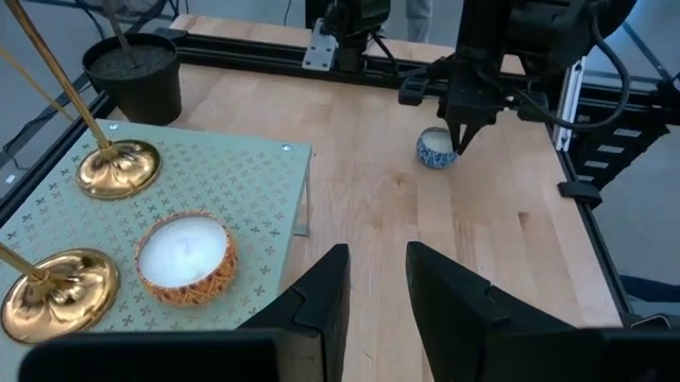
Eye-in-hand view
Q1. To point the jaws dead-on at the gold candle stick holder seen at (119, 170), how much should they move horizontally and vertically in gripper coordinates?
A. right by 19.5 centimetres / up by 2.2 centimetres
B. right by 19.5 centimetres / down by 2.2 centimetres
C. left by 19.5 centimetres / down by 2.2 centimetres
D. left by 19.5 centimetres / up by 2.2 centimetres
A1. C

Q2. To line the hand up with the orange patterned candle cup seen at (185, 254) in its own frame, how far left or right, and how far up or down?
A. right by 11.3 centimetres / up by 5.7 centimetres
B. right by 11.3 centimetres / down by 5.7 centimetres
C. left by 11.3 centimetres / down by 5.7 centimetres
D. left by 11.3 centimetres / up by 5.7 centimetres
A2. C

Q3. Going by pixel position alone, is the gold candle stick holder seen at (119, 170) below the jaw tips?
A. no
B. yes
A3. A

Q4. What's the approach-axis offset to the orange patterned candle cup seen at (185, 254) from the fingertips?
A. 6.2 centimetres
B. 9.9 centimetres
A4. B

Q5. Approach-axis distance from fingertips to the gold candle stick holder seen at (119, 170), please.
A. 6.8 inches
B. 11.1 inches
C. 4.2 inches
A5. A

